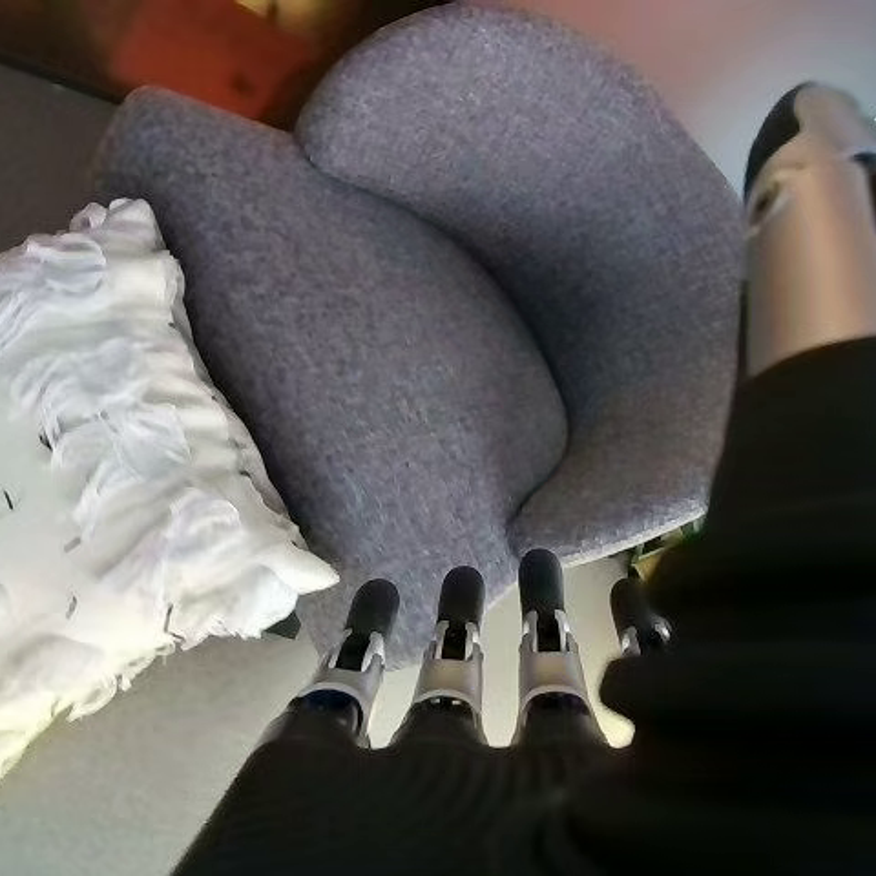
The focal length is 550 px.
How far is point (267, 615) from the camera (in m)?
0.43
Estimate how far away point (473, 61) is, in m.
0.66
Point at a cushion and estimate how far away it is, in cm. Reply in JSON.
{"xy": [66, 473], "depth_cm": 39.0}
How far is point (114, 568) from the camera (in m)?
0.39
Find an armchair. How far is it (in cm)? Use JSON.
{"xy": [468, 311], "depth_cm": 76.8}
